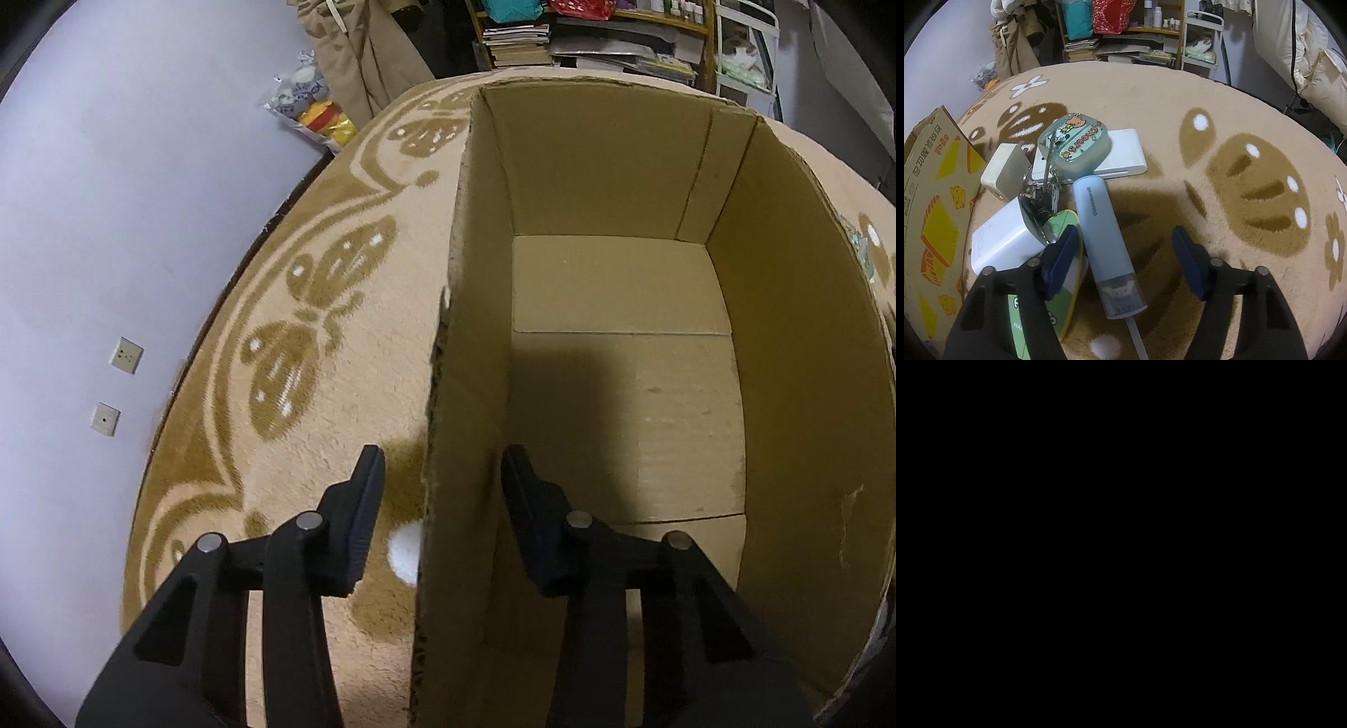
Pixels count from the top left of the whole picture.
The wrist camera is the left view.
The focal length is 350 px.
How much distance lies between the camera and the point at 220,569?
2.18 inches

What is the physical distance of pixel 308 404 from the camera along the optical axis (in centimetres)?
22.0

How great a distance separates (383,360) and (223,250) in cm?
99.2

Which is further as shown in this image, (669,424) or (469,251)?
(669,424)

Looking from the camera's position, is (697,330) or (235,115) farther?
(235,115)

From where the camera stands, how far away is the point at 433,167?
11.08 inches

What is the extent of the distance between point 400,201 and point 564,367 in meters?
0.20

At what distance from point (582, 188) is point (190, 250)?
1.05 metres

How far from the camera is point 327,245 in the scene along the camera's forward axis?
28.8 cm

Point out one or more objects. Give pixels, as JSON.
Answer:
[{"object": "empty cardboard box", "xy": [784, 335]}]

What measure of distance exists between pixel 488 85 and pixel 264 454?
0.26m

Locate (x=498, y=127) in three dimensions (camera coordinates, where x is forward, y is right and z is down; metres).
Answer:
(0.132, 0.026, -0.111)

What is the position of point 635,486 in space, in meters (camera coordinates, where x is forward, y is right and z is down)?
(0.141, 0.093, 0.058)

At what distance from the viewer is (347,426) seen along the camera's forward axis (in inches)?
7.96

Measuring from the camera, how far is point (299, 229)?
0.32 meters

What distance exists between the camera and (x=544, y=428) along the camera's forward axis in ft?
0.54

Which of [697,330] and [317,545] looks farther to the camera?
[697,330]

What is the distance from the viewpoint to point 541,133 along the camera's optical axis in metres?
0.13
